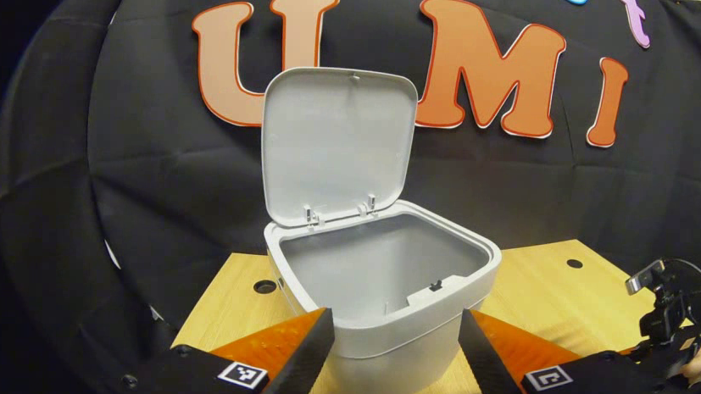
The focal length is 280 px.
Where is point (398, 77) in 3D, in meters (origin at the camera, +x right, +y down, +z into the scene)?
(0.061, -0.186, 0.334)

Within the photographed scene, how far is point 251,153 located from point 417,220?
423 millimetres

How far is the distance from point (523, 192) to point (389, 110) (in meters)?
0.514

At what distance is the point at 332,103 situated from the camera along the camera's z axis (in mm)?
316

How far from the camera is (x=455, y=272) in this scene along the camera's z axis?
0.349 m

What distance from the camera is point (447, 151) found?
574mm

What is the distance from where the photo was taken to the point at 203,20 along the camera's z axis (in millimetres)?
417

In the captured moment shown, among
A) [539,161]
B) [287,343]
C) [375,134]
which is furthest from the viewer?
[539,161]

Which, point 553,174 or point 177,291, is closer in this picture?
point 553,174

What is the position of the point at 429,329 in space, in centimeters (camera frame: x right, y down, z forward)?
(6.7, 13.8, 21.3)

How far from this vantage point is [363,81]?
0.318 metres

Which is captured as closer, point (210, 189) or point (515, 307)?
point (515, 307)

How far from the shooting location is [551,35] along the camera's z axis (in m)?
0.416

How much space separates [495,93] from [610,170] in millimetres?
595

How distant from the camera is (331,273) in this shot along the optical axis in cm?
42.5

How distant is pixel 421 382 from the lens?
310 mm

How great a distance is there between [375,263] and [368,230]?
89 mm

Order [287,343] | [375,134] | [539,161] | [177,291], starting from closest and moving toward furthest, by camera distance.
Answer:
1. [287,343]
2. [375,134]
3. [539,161]
4. [177,291]

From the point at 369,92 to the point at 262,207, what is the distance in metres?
0.470

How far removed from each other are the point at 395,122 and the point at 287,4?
375 mm

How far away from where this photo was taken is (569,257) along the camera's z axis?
664mm

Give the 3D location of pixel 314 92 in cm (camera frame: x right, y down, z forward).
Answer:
(-4.6, -13.8, 29.8)

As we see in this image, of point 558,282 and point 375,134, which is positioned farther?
point 558,282
